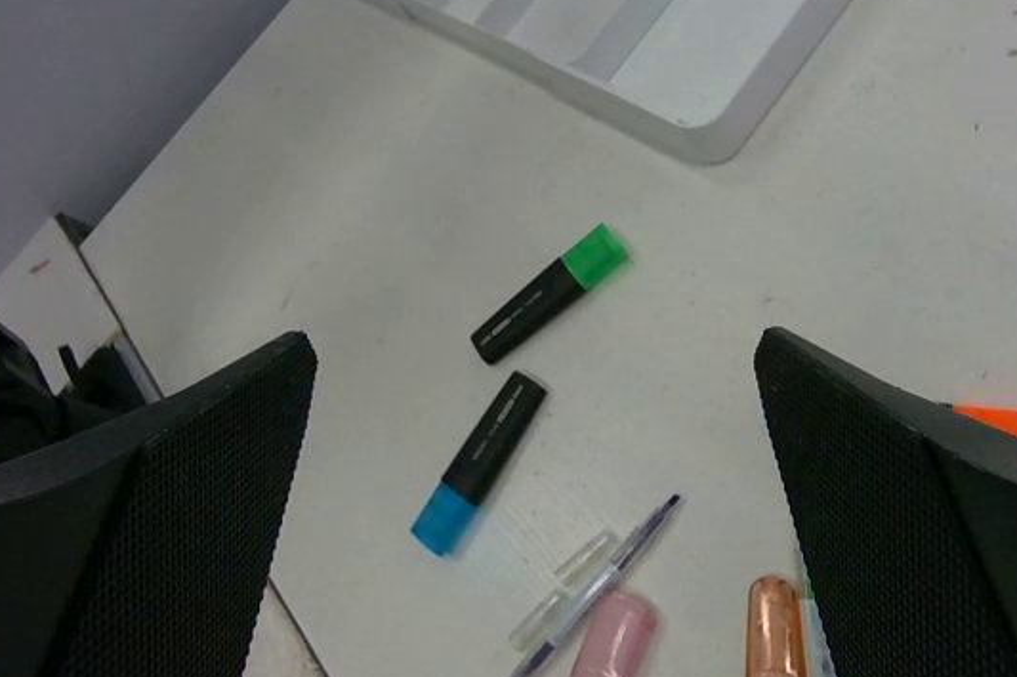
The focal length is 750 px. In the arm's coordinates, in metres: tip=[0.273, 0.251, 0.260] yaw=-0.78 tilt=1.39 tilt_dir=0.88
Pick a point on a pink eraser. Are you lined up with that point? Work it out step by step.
Pink eraser: at (617, 635)
Spot straight below the gripper: (773, 510)
Gap right in the image ≈ -0.077 m
Gap up in the image ≈ -0.052 m
Image right, in the arm's axes = (cos(yaw), sin(yaw)) = (cos(-0.78), sin(-0.78)) = (0.711, -0.703)
Image up, in the arm's axes = (-sin(yaw), cos(yaw)) = (0.703, 0.711)
Move = gap right × image right + gap up × image up = -0.077 × (0.711, -0.703) + (-0.052) × (0.703, 0.711) = (-0.091, 0.017) m
New position = tip + move = (0.273, 0.251) + (-0.091, 0.017) = (0.182, 0.268) m
Length of the move = √((-0.091)² + 0.017²) = 0.093 m
Lined up (within 0.02 m)? 0.093 ≥ 0.02, so no
